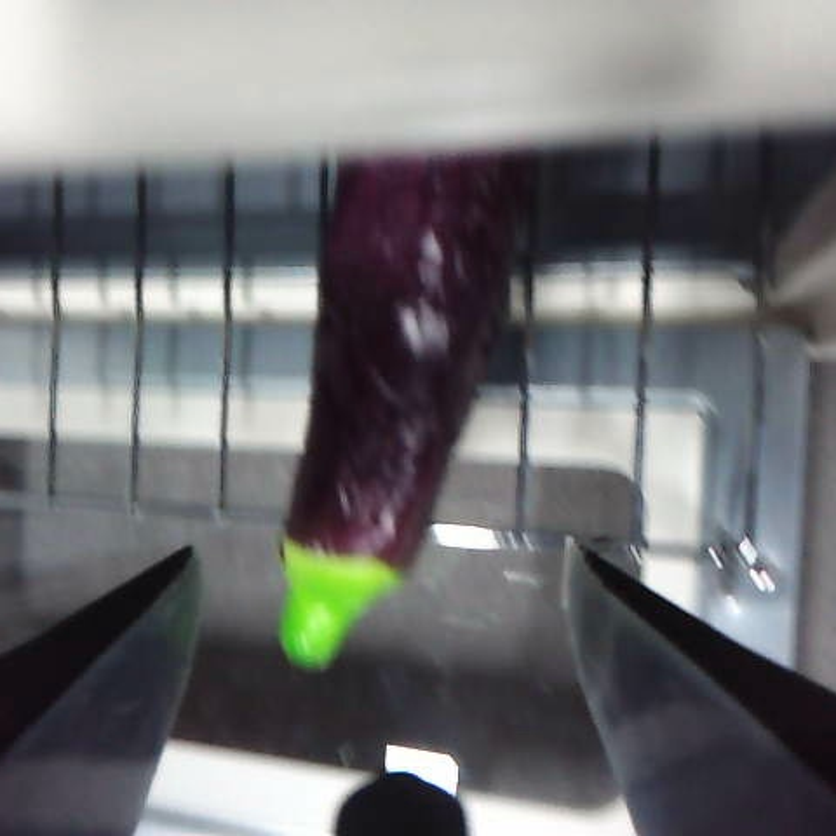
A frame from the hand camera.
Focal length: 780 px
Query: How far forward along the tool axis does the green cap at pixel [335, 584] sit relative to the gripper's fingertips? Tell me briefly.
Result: Approx. 1.1 in.
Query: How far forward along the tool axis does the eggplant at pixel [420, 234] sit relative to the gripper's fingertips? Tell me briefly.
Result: Approx. 2.0 in.
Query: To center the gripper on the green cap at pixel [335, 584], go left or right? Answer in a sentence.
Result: For the green cap at pixel [335, 584], it's left.
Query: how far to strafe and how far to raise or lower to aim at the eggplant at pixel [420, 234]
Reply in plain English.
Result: 0.3 in to the right and 1.9 in up to line up with the eggplant at pixel [420, 234].
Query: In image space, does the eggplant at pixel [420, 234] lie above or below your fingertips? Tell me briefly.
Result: The eggplant at pixel [420, 234] appears above the fingertips in the shot.
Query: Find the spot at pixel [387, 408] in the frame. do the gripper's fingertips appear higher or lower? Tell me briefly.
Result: In the frame, the gripper's fingertips appear lower than the spot at pixel [387, 408].
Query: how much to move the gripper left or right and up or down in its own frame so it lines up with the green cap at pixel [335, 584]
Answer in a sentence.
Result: The alignment correction needed for the green cap at pixel [335, 584] in the gripper's own frame is 0.5 in to the left and 0.9 in down.
